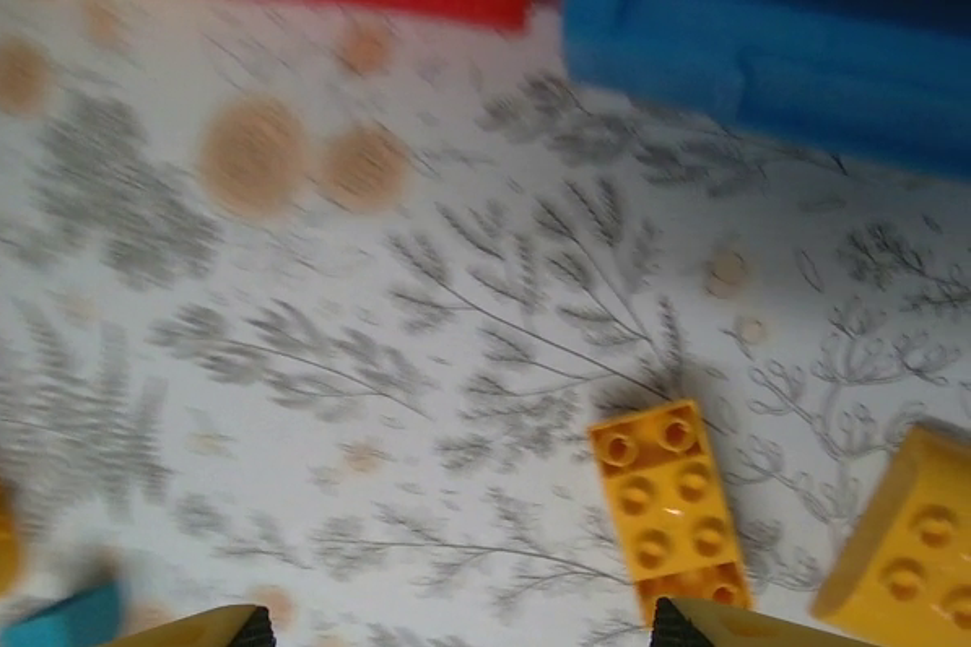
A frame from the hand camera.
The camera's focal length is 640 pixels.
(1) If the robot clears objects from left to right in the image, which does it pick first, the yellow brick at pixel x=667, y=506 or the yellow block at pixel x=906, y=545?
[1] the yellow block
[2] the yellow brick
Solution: 2
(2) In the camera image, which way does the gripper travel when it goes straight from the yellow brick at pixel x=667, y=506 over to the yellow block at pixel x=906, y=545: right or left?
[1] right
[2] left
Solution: 1
